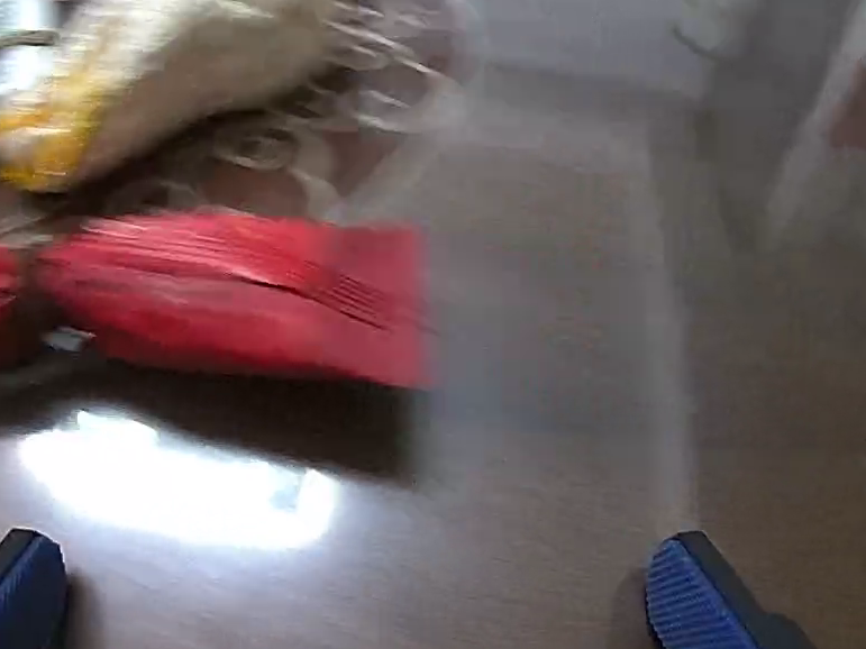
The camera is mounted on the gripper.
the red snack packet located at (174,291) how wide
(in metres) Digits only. 0.029
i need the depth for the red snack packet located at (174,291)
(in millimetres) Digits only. 118
